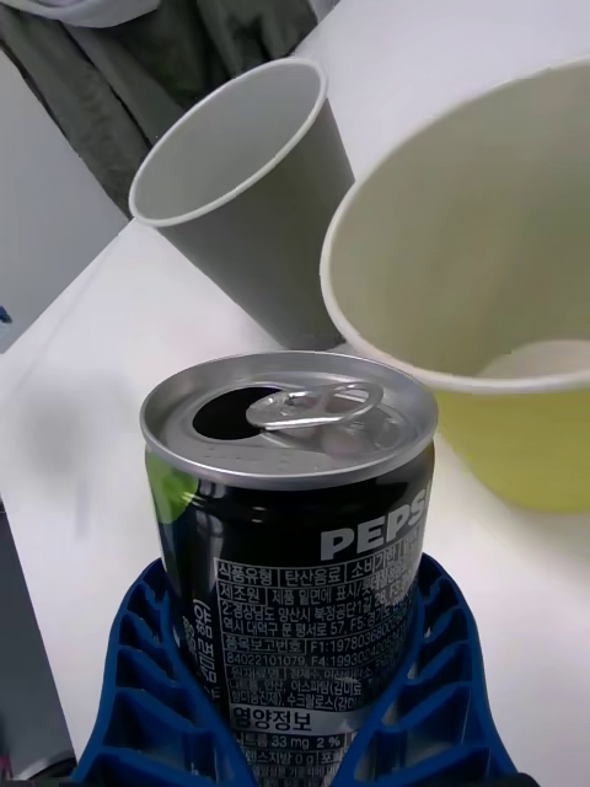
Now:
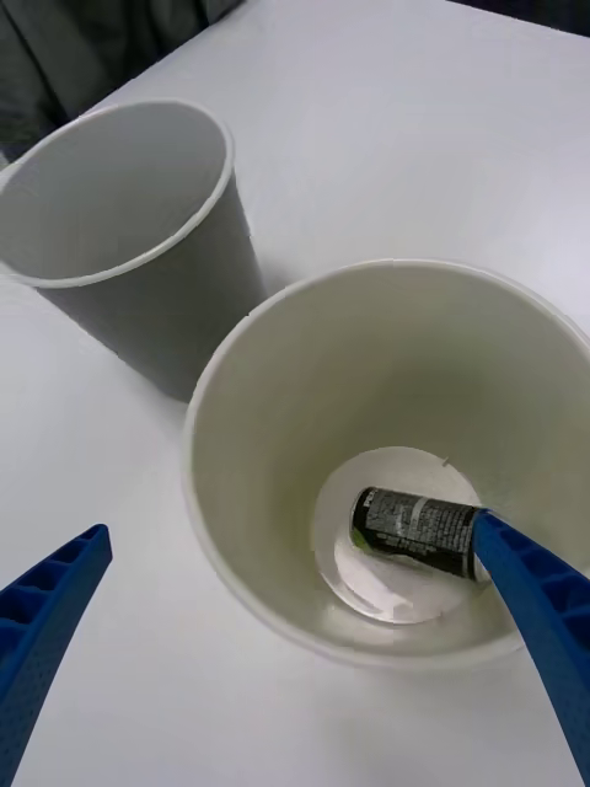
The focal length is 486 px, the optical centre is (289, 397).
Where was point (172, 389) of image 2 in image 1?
[299, 344]
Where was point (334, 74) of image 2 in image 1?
[406, 59]
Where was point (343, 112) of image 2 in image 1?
[420, 85]
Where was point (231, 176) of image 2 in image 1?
[324, 99]
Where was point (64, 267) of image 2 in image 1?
[192, 239]
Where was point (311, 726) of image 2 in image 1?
[495, 634]
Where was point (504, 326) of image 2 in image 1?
out of view
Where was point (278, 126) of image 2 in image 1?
[360, 116]
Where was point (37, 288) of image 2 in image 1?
[174, 230]
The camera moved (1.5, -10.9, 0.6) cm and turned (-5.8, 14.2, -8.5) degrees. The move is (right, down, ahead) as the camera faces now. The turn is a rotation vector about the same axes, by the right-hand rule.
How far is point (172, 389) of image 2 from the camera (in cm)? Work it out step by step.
In image 1: (299, 344)
Lens distortion: small
Without the rotation = (299, 344) rotated by (5.8, -14.2, 8.5) degrees = (188, 284)
Shift in y = 284 − 389 = -105 px
Pixels from centre = 284 − 397 = -113 px
Depth = (focal length × move down − pixels from centre × move ahead) ÷ shift = (486 × (-10.9) − (-113) × 0.6) ÷ (-105) = (-5297.4 − (-67.8)) ÷ (-105) = -5229.6 ÷ (-105) = 49.8 cm
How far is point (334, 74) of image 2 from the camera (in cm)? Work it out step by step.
In image 1: (406, 59)
Lens distortion: too large to triangulate
Depth by eye ≈ 78.8 cm
